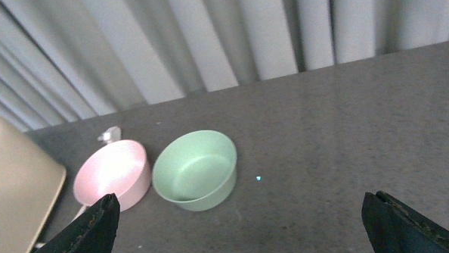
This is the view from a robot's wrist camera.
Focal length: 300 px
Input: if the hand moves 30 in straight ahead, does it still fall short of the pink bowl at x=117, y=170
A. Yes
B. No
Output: B
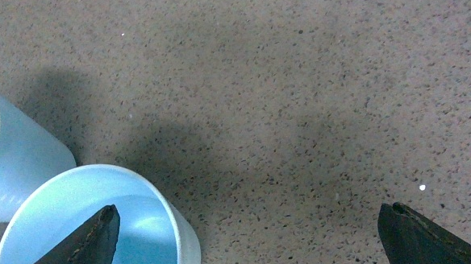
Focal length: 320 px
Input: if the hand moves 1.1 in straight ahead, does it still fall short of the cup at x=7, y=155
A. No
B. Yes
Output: B
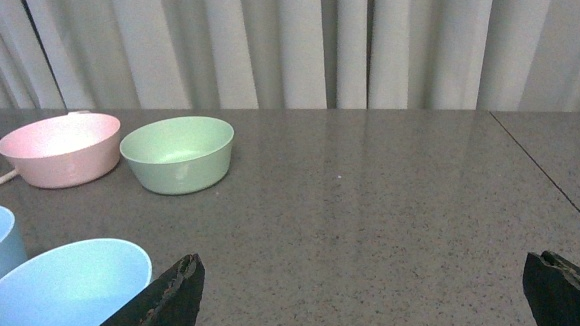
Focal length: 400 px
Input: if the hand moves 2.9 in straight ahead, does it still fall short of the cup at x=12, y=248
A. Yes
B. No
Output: A
